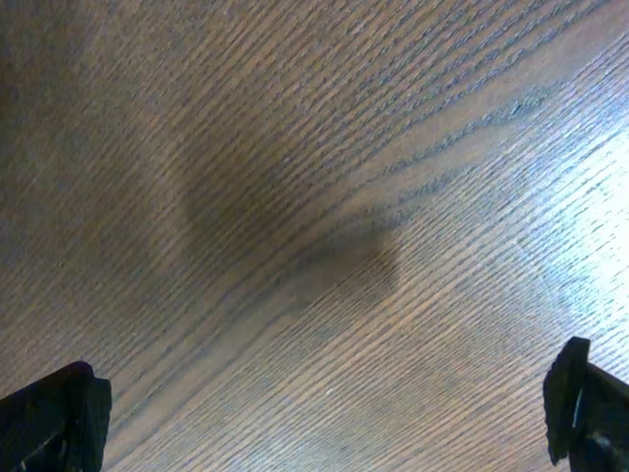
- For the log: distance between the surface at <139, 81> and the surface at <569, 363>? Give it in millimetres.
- 137 millimetres.
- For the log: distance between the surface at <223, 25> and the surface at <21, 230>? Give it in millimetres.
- 101 millimetres.
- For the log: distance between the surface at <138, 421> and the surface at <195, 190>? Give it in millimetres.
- 99 millimetres.
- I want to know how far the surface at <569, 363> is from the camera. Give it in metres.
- 0.084 metres.
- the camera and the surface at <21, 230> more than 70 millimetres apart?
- Yes.
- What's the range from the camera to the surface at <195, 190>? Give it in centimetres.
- 14.1 centimetres.
